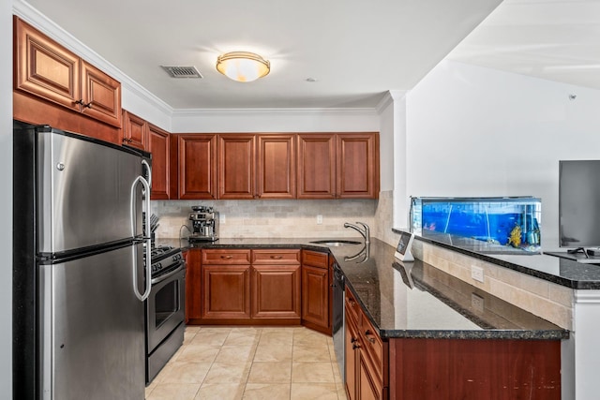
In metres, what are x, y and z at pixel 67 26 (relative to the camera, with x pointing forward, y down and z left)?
(2.11, -1.05, 1.40)

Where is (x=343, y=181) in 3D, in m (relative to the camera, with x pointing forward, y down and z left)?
(3.96, -0.21, -0.49)

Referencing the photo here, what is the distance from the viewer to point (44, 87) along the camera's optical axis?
1905mm

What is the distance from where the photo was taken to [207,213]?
4102 mm

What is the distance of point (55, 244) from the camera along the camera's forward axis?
1511 mm

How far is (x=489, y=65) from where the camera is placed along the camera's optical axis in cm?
354

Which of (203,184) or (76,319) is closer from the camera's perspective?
(76,319)

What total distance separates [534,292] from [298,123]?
3137mm

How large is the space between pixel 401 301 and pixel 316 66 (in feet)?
6.40

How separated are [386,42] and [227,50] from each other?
3.62 ft

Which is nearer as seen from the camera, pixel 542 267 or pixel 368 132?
pixel 542 267

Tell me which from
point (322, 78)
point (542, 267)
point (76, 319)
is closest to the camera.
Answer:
point (542, 267)

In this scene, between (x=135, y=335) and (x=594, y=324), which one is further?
(x=135, y=335)

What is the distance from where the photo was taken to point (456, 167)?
3637 millimetres

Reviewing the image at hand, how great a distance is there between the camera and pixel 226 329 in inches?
145

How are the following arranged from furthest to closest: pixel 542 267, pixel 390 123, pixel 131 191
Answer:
1. pixel 390 123
2. pixel 131 191
3. pixel 542 267

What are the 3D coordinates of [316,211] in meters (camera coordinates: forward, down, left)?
(4.27, 0.14, -0.20)

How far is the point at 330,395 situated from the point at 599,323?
179 centimetres

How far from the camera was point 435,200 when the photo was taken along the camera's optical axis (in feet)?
11.7

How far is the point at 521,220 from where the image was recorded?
3.56 m

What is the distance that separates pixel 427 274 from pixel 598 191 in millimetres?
2441

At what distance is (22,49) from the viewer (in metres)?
1.76

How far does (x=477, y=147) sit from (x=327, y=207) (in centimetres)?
175
